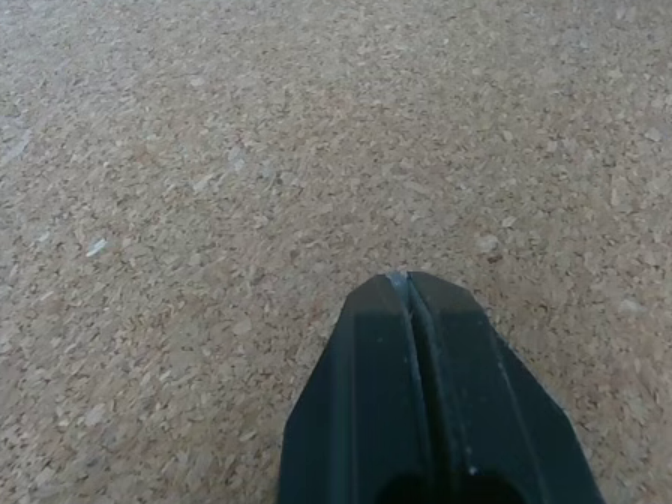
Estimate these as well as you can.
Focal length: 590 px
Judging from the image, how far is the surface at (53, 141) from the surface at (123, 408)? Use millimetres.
Somewhere around 74 millimetres.
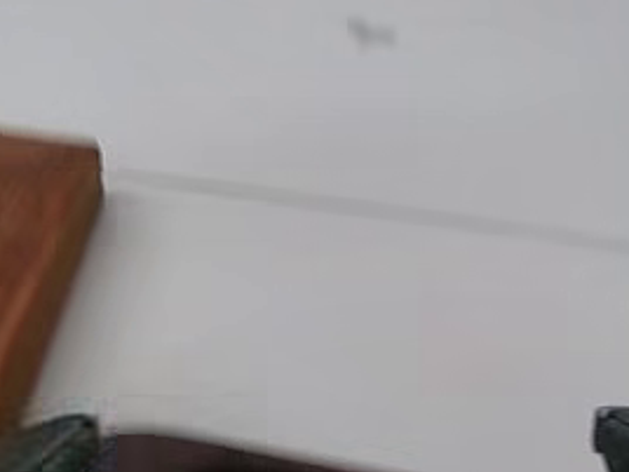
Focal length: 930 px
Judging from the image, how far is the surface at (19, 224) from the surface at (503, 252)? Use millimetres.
Somewhere around 102 millimetres.
